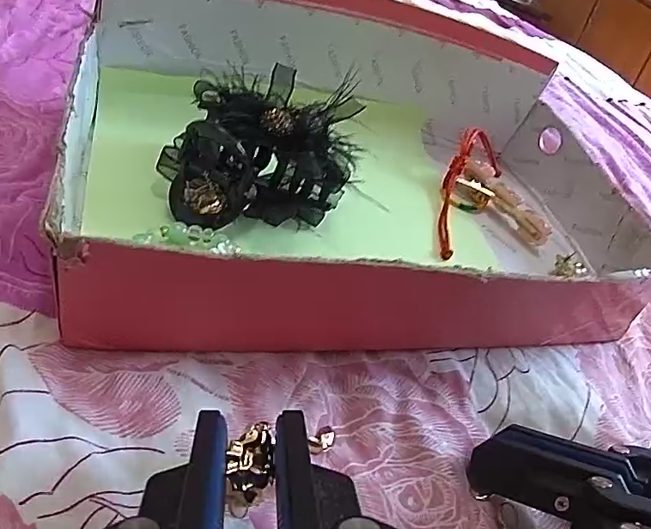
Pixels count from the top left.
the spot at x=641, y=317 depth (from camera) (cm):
27.8
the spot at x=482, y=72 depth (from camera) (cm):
30.1
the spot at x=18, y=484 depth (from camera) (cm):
10.8
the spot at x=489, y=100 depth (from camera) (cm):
31.8
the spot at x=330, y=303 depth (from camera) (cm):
16.0
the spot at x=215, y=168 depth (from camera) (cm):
19.8
